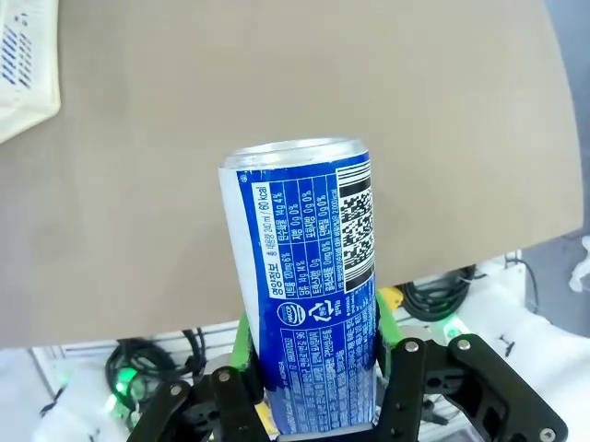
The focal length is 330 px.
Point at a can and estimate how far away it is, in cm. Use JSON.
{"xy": [298, 197], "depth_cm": 9.7}
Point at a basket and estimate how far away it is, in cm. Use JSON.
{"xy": [29, 85], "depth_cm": 30.0}
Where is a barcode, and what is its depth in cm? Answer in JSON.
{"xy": [355, 195], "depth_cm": 10.3}
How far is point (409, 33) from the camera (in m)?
0.385
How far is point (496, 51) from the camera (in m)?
0.395
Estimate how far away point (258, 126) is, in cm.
39.6
